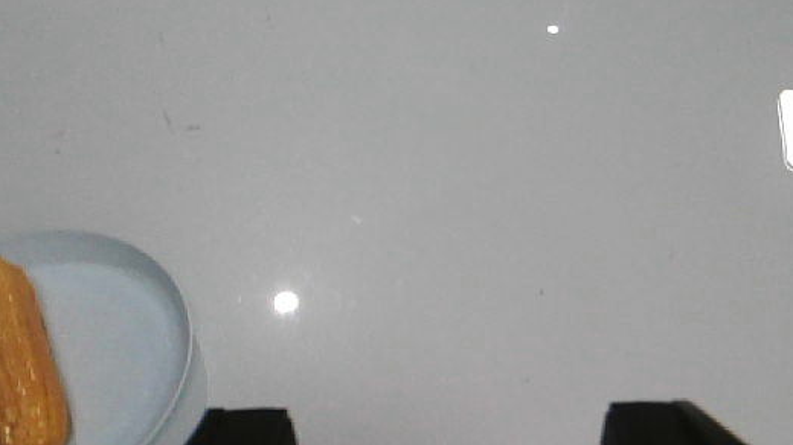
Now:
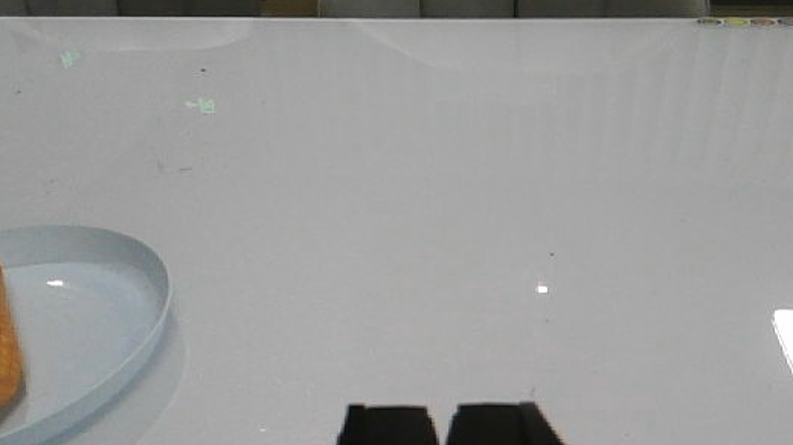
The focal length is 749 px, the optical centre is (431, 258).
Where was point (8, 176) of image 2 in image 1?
[17, 120]
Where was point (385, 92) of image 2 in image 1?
[399, 13]
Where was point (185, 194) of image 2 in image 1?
[196, 167]
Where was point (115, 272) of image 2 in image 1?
[137, 278]
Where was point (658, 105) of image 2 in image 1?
[680, 68]
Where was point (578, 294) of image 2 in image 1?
[557, 351]
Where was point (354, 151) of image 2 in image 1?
[363, 115]
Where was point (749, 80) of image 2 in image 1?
[783, 33]
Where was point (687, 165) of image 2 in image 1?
[690, 172]
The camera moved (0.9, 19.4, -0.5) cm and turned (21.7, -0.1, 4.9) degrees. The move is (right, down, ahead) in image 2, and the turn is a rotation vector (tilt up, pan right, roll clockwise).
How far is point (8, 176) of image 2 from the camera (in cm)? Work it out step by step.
In image 1: (17, 120)
Lens distortion: small
Corrected for the turn = (17, 120) rotated by (-21.7, 0.1, -4.9) degrees = (16, 443)
Shift in y = 443 - 176 = 267 px
Pixels from centre = 443 - 258 = 185 px
Depth = (focal length * move down - pixels from centre * move ahead) / shift = (749 * 19.4 - 185 * (-0.5)) / 267 = (14530.6 - (-92.5)) / 267 = 14623.1 / 267 = 54.8 cm
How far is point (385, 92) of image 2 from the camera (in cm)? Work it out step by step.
In image 1: (399, 13)
Lens distortion: small
Corrected for the turn = (399, 13) rotated by (-21.7, 0.1, -4.9) degrees = (394, 308)
Shift in y = 308 - 92 = 216 px
Pixels from centre = 308 - 258 = 50 px
Depth = (focal length * move down - pixels from centre * move ahead) / shift = (749 * 19.4 - 50 * (-0.5)) / 216 = (14530.6 - (-25)) / 216 = 14555.6 / 216 = 67.4 cm
